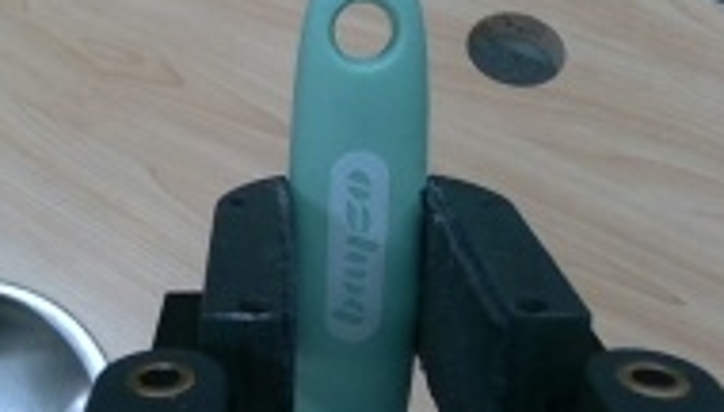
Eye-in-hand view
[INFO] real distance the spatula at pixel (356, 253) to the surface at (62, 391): 25.2 cm.
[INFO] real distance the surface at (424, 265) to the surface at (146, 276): 26.2 cm.
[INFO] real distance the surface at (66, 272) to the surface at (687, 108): 30.0 cm.
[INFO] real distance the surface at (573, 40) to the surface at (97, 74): 24.1 cm.
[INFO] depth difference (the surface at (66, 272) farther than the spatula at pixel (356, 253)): 24.3 cm.
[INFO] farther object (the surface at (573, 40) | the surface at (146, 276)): The surface at (573, 40).
